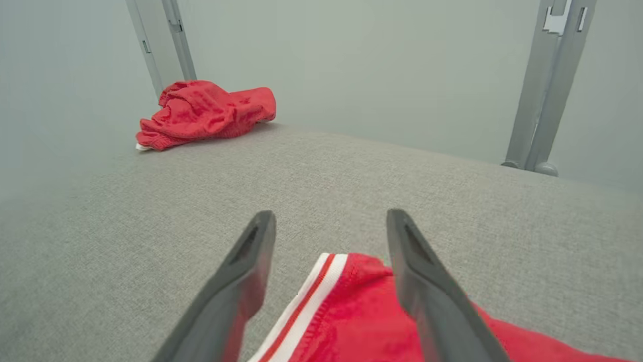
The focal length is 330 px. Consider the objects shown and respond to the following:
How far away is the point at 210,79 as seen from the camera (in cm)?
107.5

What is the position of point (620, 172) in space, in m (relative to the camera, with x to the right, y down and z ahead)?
(0.510, -0.015, 0.546)

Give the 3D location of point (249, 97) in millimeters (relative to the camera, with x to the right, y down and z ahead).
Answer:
(-116, -135, 535)

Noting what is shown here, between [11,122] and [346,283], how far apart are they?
980 mm

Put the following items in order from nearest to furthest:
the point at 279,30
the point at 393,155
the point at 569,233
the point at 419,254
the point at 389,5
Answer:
the point at 419,254 → the point at 569,233 → the point at 393,155 → the point at 389,5 → the point at 279,30

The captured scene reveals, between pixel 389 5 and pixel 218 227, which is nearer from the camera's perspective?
pixel 218 227

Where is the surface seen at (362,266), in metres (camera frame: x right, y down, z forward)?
(0.024, 0.049, 0.186)

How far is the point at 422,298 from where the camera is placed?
0.256ft

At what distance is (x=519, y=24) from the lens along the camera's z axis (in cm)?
54.3

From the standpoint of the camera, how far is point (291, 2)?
0.774 metres

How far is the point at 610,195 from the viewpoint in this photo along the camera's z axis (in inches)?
11.98

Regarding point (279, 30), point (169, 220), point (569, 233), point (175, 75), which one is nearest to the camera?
point (569, 233)

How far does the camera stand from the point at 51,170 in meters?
0.850

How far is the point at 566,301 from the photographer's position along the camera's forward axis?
0.639 feet

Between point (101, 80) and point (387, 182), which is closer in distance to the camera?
point (387, 182)

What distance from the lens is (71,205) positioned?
1.193 feet

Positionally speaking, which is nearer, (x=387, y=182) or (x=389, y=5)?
(x=387, y=182)

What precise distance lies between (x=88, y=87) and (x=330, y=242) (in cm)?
94.9

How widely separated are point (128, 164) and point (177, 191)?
5.64 inches

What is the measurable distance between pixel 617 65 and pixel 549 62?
3.63 inches

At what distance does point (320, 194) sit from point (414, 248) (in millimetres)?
230

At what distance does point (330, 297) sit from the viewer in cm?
17.8

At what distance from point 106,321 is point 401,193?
260mm
